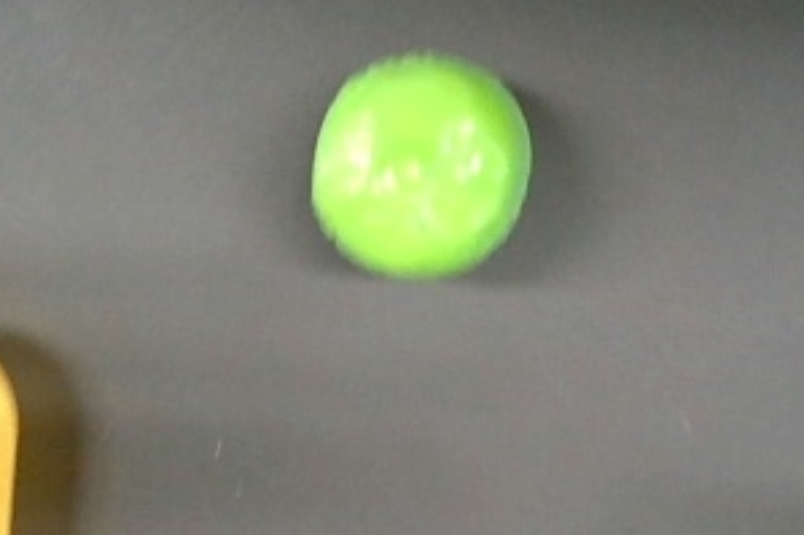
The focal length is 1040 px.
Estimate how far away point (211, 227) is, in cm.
38.0
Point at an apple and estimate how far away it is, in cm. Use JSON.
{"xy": [423, 168], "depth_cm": 30.8}
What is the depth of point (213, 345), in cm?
38.5
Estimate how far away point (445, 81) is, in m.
0.31
